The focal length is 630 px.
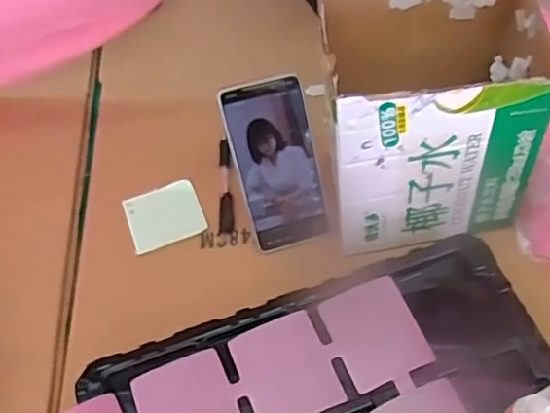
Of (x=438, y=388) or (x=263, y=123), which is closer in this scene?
(x=438, y=388)

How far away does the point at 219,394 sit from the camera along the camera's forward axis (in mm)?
503

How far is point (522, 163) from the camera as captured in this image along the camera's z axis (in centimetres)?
54.7

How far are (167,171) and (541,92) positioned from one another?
412 millimetres

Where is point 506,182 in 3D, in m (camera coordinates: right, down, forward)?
(0.219, -0.023, 0.572)

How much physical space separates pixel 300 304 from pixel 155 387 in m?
0.137

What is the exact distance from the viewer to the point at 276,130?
23.64 inches

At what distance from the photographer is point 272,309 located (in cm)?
54.7

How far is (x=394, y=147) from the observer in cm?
51.7

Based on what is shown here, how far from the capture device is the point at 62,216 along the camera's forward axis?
0.702 m

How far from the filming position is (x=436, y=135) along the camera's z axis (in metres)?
0.517

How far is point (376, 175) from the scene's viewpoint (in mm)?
542

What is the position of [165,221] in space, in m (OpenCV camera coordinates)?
(-0.112, 0.018, 0.691)

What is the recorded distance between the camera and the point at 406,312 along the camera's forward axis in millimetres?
525

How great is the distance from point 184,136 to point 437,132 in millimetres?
346

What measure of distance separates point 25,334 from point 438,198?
409 mm

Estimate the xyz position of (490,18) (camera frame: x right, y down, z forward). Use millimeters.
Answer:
(205, -178, 593)

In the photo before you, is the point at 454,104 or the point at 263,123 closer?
the point at 454,104

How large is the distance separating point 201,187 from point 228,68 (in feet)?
0.832

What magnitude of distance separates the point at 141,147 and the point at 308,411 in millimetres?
399
